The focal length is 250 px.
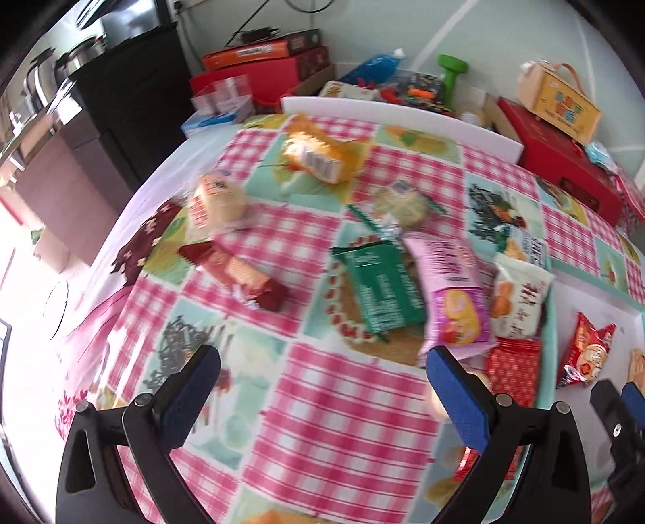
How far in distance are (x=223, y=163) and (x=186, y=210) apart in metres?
0.08

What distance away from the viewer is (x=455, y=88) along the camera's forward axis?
414mm

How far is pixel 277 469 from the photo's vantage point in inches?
5.38

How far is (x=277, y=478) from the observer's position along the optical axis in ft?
0.44

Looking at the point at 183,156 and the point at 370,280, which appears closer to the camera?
the point at 370,280

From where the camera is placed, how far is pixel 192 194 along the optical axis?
0.663ft

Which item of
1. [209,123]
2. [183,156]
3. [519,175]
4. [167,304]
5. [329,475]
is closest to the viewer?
[329,475]

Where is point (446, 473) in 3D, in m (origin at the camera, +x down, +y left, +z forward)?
(0.145, -0.093, 0.122)

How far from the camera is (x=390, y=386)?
0.16 m

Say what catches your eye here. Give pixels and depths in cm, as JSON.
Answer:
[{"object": "green packet", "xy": [379, 286], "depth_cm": 17.1}, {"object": "pink packet", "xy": [452, 298], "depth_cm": 15.3}, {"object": "checked worktop", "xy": [343, 423], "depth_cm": 15.2}, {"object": "red wafer bar", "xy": [238, 274], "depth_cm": 16.3}]

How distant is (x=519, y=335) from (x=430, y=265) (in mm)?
103

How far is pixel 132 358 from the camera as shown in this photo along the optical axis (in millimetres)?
181

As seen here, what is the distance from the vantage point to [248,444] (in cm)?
14.7

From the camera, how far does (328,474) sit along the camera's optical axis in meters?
0.13

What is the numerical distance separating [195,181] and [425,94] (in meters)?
0.50

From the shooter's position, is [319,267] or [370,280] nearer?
[370,280]

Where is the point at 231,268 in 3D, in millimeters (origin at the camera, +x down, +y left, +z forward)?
(-6, 63, 165)

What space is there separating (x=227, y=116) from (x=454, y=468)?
0.61 metres
